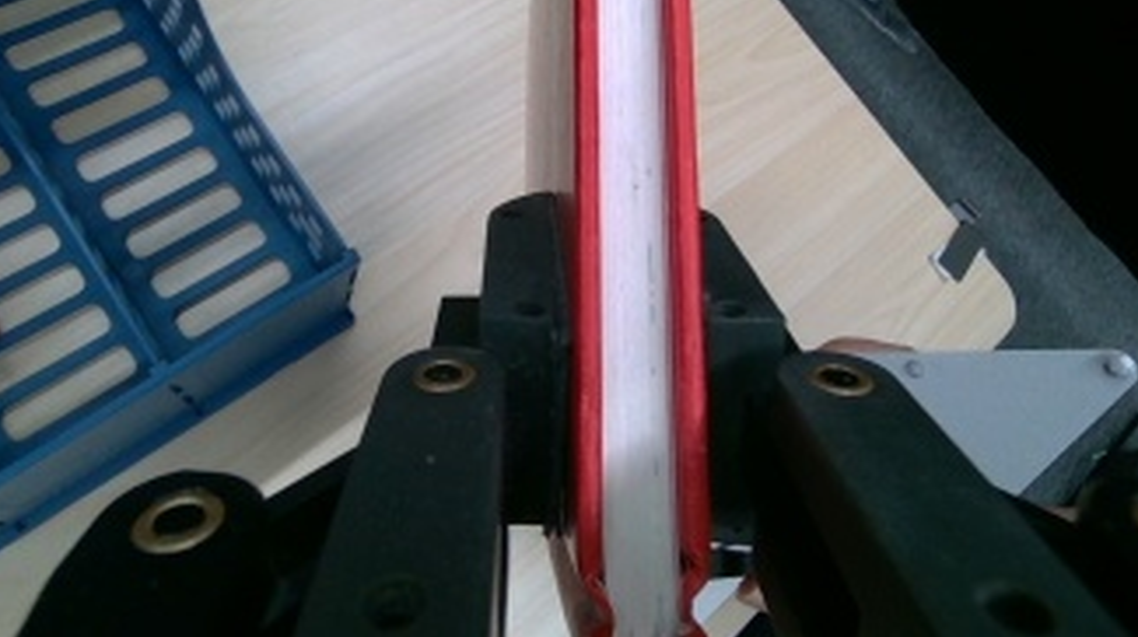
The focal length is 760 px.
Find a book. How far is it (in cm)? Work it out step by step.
Location: (611, 110)
Edges: (566, 224), (699, 219)
Size in pixels = √((699 − 566)² + (224 − 219)²) = 133 px
True size ≈ 1.5 cm
Distance = focal length × true size ÷ size in pixels = 760 × 1.5 ÷ 133 = 8.6 cm
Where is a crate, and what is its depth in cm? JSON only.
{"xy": [155, 250], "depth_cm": 37.6}
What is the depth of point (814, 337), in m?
0.463
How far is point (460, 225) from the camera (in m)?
0.426
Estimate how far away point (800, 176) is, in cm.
50.0
